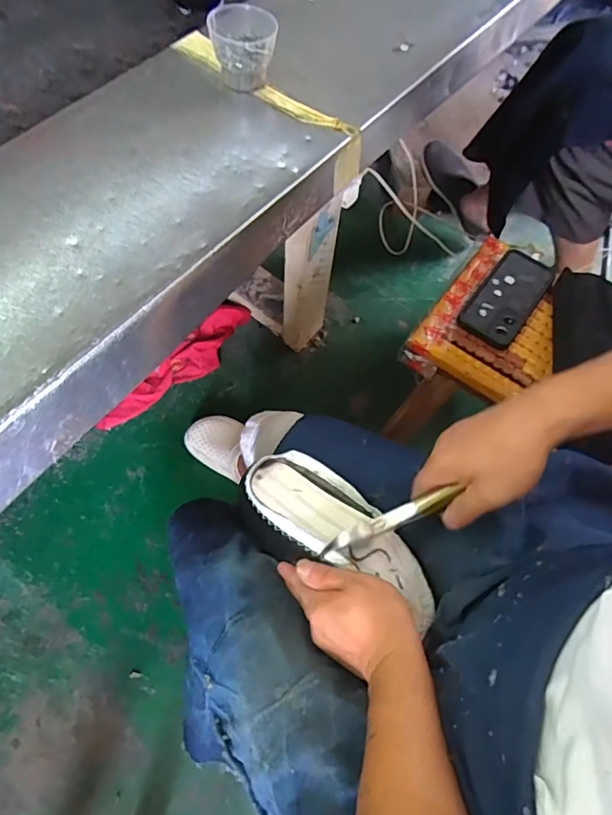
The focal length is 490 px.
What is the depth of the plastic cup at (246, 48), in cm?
47.7
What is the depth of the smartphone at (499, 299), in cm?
69.1
